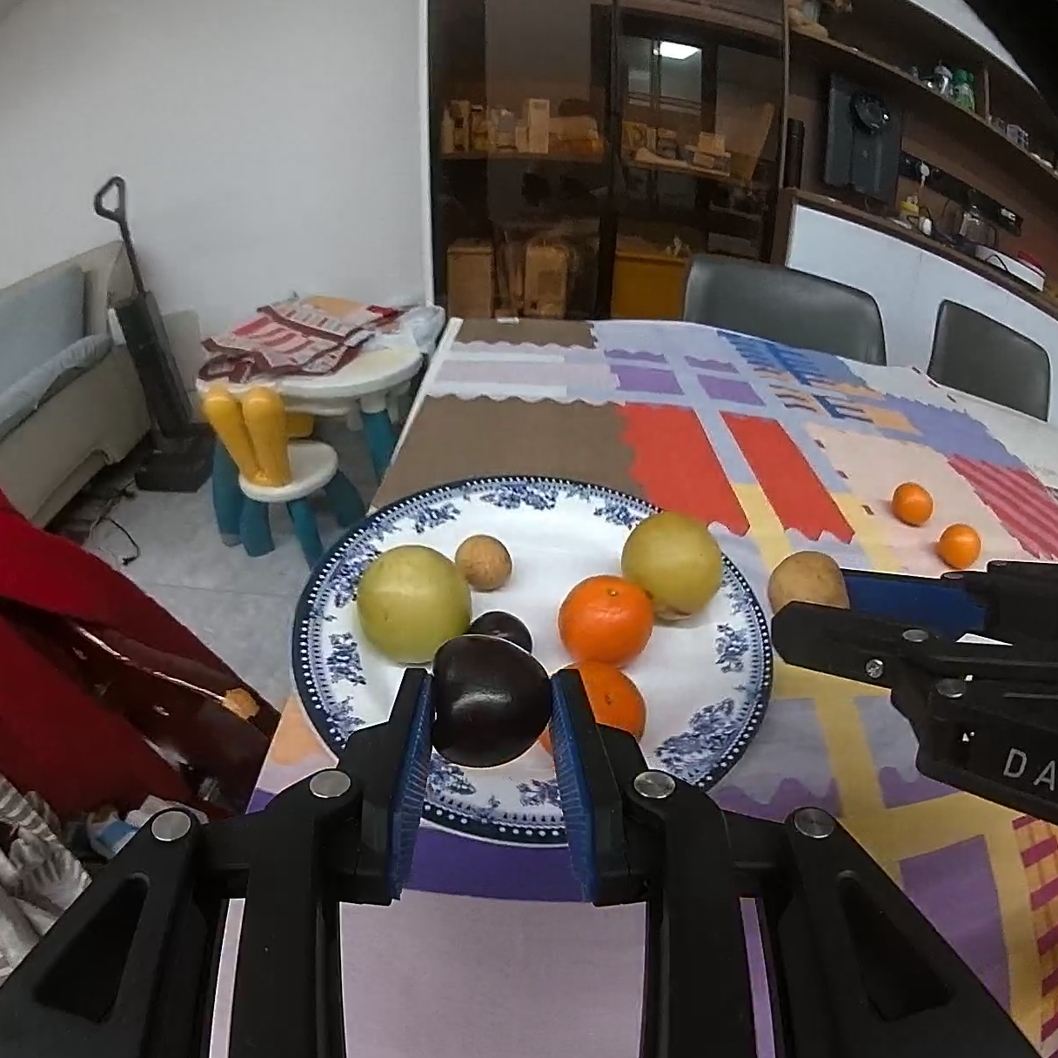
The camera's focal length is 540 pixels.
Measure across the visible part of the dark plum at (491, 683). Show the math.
True span ≈ 2.9 cm
Endpoints: (491, 636), (491, 766)
Span in pixels = 766 - 636 = 130 px
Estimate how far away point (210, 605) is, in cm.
124.7
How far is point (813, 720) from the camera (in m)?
0.201
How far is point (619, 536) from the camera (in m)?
0.290
